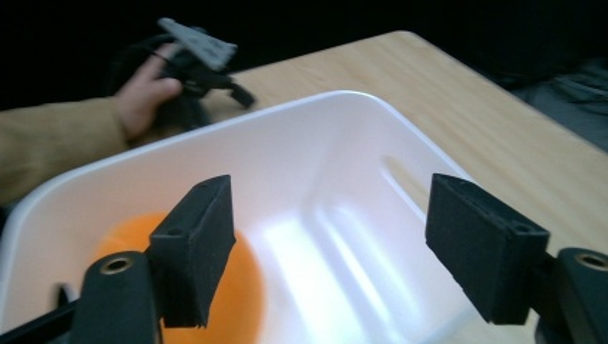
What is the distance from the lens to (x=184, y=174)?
24.0 cm

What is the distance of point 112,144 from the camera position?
36.6 centimetres

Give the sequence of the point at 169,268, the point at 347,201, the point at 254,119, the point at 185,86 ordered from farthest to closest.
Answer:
the point at 185,86, the point at 347,201, the point at 254,119, the point at 169,268

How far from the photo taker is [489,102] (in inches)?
18.90

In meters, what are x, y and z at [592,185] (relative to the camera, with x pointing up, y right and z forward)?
(-0.017, 0.347, 0.372)

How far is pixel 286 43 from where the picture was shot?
1514 millimetres

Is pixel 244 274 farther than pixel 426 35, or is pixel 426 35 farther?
pixel 426 35

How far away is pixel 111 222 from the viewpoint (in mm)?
233

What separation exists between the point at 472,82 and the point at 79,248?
570 mm

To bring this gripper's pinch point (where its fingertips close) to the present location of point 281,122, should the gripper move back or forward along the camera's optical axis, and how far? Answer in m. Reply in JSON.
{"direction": "forward", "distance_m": 0.138}

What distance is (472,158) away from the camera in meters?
0.41

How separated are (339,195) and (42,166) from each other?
331 millimetres

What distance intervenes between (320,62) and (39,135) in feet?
1.40

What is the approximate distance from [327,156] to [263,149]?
0.219 feet

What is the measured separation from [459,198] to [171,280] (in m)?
0.07

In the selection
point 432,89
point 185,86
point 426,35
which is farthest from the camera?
point 426,35

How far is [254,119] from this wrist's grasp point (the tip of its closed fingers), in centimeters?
14.1

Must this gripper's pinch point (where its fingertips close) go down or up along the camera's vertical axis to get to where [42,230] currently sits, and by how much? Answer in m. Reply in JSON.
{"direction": "down", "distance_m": 0.030}

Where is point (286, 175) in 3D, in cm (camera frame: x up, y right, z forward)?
(-0.4, -1.6, 29.5)

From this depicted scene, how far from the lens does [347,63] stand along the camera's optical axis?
56.5 cm

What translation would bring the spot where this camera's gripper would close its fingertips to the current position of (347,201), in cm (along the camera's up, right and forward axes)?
(-2.5, 3.9, 22.3)

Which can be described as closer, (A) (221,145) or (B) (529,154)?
(A) (221,145)

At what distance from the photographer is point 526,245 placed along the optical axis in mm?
65

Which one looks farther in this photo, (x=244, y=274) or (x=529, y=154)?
(x=529, y=154)

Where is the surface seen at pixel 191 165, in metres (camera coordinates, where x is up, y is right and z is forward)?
(0.005, -0.086, 0.238)

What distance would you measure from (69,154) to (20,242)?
0.21m

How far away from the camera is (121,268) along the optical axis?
2.41 inches
